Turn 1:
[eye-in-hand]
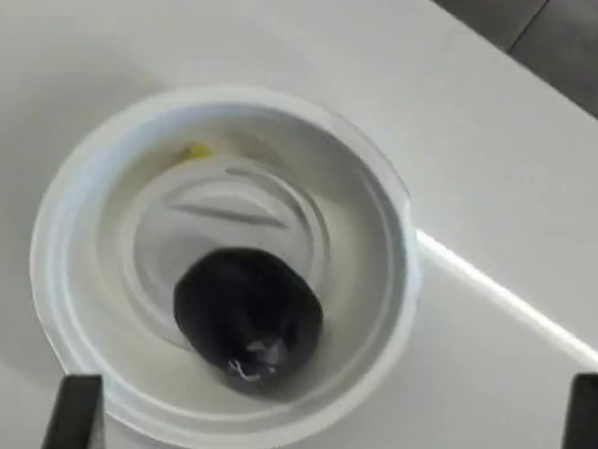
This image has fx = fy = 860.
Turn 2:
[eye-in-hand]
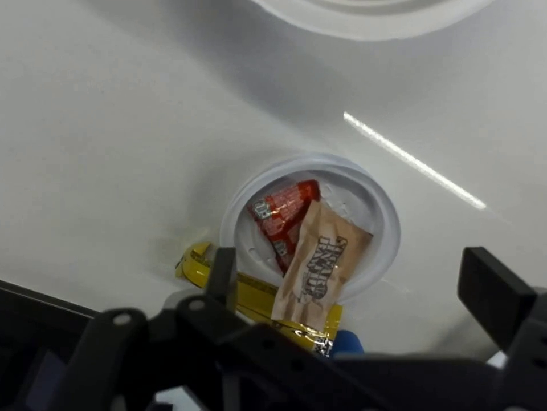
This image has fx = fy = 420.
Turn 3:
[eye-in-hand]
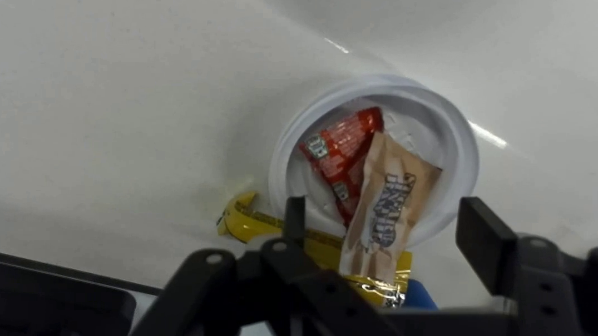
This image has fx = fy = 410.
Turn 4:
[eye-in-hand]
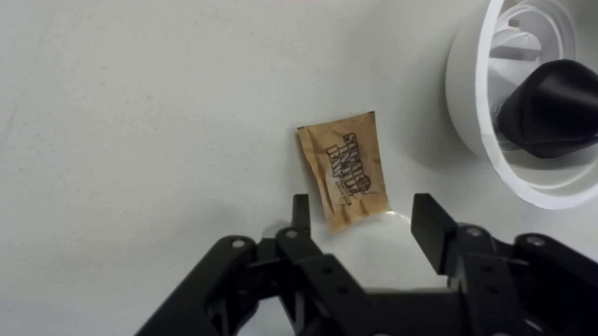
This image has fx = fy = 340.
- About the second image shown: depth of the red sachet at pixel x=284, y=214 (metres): 0.205
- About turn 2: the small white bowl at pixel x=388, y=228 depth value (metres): 0.211
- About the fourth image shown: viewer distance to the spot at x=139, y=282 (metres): 0.168
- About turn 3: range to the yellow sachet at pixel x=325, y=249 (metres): 0.178
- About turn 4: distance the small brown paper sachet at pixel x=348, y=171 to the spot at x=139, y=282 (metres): 0.124
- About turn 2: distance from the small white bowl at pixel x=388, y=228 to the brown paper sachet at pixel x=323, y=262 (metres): 0.037
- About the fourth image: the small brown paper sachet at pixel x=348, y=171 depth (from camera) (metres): 0.200
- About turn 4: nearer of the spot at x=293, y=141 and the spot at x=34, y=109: spot at x=34, y=109
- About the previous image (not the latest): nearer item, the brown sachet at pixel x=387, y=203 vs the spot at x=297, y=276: spot at x=297, y=276
